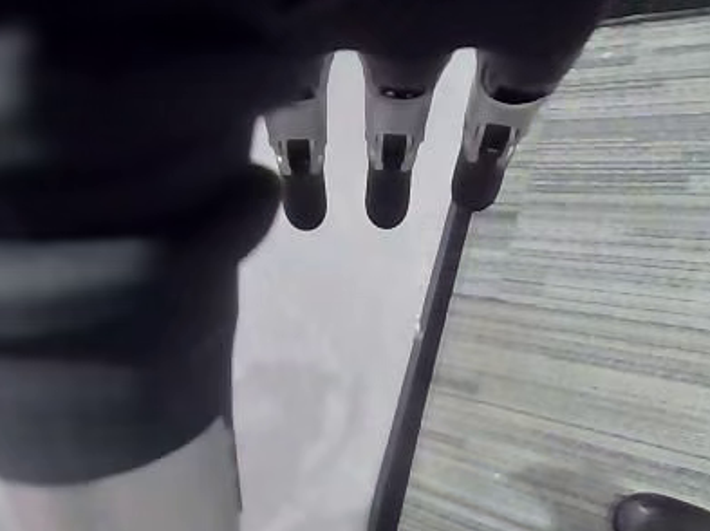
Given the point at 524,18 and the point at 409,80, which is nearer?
the point at 524,18

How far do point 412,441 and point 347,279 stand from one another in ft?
0.924

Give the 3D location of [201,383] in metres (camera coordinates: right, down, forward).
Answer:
(-0.018, 0.014, 0.061)

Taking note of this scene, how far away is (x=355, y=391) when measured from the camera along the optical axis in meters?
0.617

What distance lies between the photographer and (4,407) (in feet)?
0.173

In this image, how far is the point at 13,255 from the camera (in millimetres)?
47

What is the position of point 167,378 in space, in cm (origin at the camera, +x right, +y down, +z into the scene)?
(-2.0, 1.2, 5.7)

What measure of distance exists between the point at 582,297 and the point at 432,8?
715 mm

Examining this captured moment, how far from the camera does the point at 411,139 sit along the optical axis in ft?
0.527

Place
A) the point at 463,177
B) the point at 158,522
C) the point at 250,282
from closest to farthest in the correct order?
the point at 158,522, the point at 463,177, the point at 250,282

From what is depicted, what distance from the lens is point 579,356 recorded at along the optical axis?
0.683 metres

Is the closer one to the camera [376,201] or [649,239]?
[376,201]

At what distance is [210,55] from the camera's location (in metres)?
0.047

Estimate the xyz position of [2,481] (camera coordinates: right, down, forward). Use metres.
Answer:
(-0.041, 0.025, 0.060)

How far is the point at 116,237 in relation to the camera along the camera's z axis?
0.161ft

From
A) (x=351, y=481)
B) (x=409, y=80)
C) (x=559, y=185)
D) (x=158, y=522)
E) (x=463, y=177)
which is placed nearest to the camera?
(x=158, y=522)

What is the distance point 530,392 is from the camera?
69.7 centimetres

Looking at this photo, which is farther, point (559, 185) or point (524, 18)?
point (559, 185)

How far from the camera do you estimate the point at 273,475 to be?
0.515 metres

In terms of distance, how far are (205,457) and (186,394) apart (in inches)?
0.42

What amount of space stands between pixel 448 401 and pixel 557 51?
702 mm

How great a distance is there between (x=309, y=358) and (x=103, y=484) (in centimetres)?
49.8

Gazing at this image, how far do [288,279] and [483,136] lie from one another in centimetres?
38.2
